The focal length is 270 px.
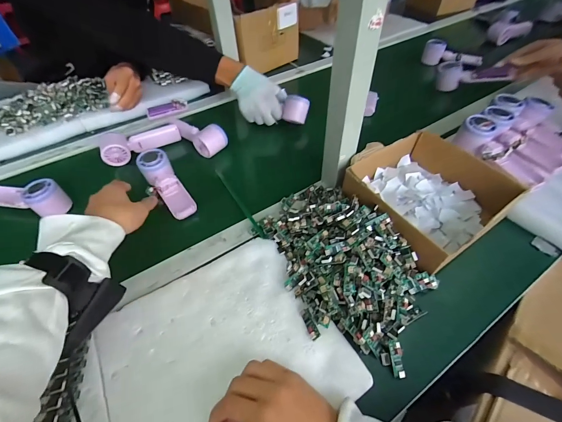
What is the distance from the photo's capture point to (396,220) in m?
0.395

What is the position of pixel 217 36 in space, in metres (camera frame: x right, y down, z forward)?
(-0.152, -0.415, 0.652)

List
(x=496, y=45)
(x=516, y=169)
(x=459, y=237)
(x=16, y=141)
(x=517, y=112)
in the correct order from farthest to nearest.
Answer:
(x=496, y=45), (x=16, y=141), (x=517, y=112), (x=516, y=169), (x=459, y=237)

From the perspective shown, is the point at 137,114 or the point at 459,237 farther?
the point at 137,114

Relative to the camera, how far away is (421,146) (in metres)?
0.524

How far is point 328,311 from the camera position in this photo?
1.160ft

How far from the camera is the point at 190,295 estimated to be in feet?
1.278

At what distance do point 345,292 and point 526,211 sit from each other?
1.099 feet

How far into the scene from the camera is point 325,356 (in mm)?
332

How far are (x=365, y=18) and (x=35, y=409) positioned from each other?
0.497 m

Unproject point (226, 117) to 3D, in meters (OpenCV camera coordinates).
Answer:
(-0.162, -0.278, 0.814)

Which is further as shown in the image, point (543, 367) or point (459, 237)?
point (459, 237)

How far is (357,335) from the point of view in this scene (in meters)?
0.334

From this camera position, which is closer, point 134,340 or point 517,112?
point 134,340

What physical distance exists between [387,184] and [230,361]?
377mm

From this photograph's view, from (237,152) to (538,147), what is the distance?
2.322ft

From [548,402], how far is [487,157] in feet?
1.149

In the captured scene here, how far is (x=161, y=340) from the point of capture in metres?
0.351

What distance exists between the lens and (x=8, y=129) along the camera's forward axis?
2.054 ft

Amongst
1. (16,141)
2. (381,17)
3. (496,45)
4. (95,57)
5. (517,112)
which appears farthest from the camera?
(496,45)

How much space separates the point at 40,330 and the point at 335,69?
0.426 metres

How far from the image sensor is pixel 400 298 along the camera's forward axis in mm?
370

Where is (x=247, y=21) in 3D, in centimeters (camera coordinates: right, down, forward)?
(-8.8, -49.9, 72.2)
